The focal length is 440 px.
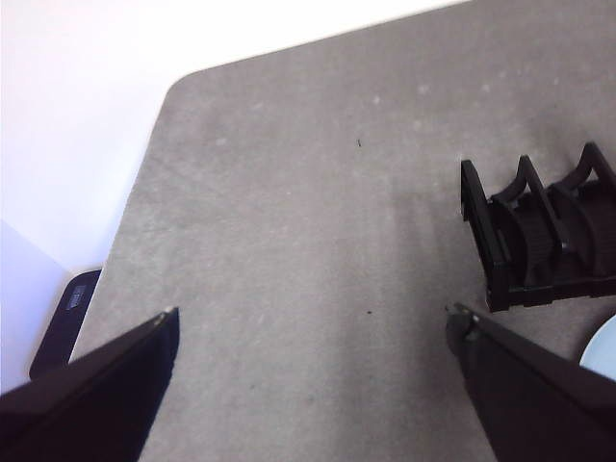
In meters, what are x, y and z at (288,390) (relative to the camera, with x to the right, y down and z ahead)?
(-0.025, 0.147, 0.406)

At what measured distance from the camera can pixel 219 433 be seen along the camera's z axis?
399mm

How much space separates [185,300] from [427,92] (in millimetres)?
421

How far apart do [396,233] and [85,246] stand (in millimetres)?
1043

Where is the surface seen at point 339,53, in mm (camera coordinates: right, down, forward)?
(40, -296, 726)

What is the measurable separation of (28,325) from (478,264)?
1244 millimetres

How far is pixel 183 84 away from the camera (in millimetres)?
815

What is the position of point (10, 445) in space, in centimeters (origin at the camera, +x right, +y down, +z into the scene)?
(-4.7, 3.3, 6.7)

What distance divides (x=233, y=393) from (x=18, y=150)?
0.859 m

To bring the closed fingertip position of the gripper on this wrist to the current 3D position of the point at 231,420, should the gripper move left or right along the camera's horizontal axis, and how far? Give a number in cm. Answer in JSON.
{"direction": "left", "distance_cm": 7.7}

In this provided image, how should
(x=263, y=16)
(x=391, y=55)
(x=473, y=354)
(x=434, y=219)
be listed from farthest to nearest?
(x=263, y=16)
(x=391, y=55)
(x=434, y=219)
(x=473, y=354)

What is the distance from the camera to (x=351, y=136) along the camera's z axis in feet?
1.956

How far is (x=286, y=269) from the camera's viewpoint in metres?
0.490

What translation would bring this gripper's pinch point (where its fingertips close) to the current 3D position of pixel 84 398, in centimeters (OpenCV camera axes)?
(-4.4, 0.5, -4.8)

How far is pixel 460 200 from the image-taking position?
48.2 centimetres

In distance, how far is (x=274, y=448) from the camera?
378mm

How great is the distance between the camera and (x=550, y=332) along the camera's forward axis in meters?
0.374

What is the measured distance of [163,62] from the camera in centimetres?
80.8

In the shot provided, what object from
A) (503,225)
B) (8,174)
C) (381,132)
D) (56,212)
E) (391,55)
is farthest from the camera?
(56,212)

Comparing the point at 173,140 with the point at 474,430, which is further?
the point at 173,140

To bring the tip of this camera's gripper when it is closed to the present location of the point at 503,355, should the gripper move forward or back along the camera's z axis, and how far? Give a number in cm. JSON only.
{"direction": "back", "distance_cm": 3.2}

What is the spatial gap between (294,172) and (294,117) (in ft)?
0.386

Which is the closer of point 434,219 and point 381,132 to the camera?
point 434,219

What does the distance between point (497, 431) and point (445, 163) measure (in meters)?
0.450

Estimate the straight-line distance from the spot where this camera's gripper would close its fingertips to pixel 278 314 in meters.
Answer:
0.332

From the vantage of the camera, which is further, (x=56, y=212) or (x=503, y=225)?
(x=56, y=212)

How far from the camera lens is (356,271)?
0.462 meters
